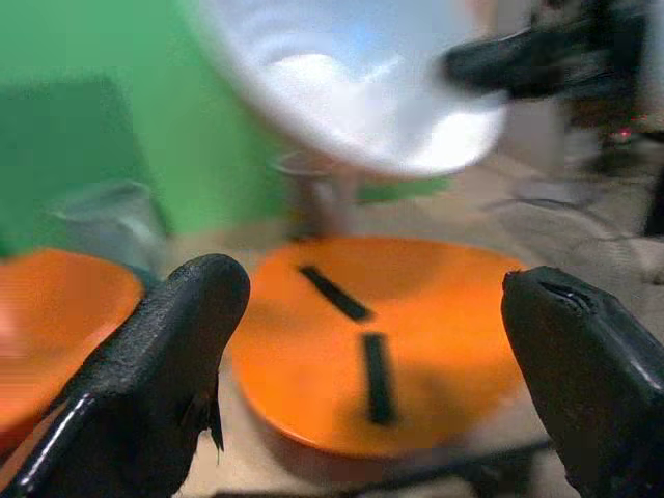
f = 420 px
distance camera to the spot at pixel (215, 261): 9 centimetres.
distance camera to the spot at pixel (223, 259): 9 centimetres.
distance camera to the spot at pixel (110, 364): 6 centimetres.
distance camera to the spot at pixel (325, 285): 35 centimetres.
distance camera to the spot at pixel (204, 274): 8 centimetres.
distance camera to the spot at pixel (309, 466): 23 centimetres.
